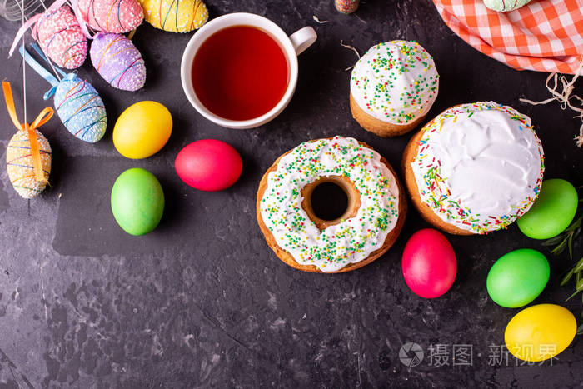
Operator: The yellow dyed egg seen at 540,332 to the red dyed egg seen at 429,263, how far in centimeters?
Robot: 10.5
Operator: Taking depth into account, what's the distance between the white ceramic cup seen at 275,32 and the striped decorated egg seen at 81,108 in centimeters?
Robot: 17.9
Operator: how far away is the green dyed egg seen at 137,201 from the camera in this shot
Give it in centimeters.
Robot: 53.3
